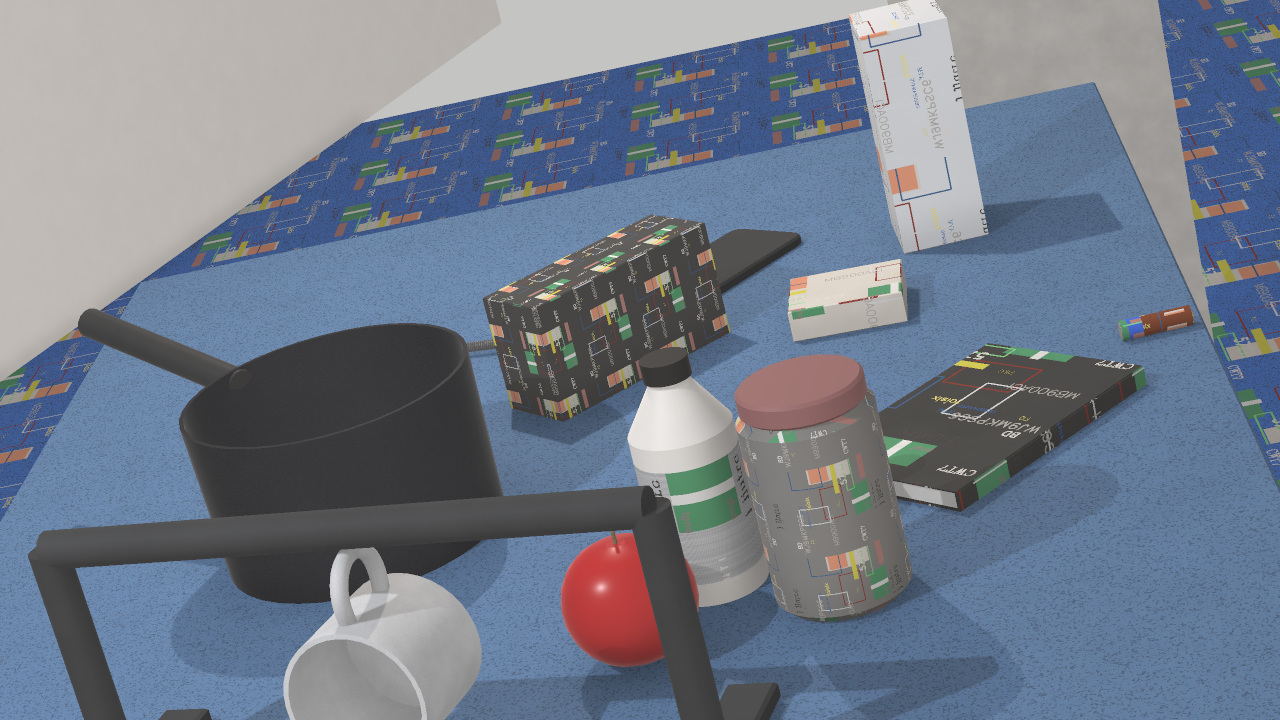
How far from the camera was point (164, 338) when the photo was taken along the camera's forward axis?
195.1 centimetres

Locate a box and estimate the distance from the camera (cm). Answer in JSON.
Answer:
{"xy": [919, 124], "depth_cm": 210.5}

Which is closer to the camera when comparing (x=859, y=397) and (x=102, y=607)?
(x=859, y=397)

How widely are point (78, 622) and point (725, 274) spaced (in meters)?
0.769

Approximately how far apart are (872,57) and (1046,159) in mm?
259

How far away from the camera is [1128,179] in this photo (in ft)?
7.166

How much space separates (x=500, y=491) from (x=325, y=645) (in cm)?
35.7

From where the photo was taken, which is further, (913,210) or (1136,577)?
(913,210)

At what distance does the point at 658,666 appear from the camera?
1.592m

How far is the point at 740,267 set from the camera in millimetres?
2176

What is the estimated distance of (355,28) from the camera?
257.07 inches

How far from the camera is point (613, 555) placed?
157.1 cm

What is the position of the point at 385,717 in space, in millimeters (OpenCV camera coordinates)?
(-143, 201, 1531)

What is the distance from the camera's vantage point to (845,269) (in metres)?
2.069

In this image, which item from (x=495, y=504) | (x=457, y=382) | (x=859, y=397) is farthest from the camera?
(x=457, y=382)

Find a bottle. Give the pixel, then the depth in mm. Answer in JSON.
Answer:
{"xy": [698, 477], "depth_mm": 1618}

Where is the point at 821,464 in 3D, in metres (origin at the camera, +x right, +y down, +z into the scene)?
(0.103, 0.060, 1.550)

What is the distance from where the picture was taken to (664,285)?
6.632ft

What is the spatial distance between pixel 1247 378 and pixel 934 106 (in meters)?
2.034
